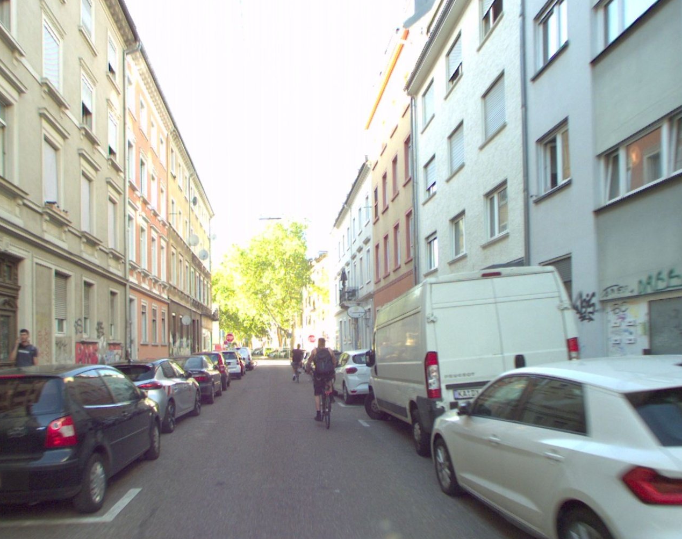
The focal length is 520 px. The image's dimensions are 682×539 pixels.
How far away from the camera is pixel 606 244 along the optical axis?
1006 centimetres

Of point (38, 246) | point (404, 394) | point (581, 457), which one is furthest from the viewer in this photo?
point (38, 246)

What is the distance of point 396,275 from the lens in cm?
2520

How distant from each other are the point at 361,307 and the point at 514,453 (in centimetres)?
2857

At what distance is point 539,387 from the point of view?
13.4 feet

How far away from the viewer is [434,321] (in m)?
7.11

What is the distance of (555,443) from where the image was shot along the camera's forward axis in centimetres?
353

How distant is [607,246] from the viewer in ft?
32.9

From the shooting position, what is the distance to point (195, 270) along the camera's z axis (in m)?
40.2

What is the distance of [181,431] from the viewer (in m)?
9.53

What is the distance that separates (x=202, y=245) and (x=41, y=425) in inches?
1637

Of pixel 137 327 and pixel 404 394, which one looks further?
pixel 137 327

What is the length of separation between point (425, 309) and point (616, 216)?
4644mm

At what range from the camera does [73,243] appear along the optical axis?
15246 mm

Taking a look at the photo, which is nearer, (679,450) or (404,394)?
(679,450)

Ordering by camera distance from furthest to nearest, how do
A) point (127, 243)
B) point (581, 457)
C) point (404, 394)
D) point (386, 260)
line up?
point (386, 260) > point (127, 243) > point (404, 394) > point (581, 457)

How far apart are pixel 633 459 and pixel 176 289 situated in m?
30.9

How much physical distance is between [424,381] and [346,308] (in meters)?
31.3

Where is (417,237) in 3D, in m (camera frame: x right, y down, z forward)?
(2.88, -1.16, 21.48)

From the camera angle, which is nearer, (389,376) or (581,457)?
(581,457)

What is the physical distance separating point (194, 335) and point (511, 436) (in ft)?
123

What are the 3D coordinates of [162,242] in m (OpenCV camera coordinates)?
(-9.88, -1.51, 28.10)

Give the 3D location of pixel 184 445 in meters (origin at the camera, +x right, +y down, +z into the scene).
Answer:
(-2.56, 2.81, 7.95)
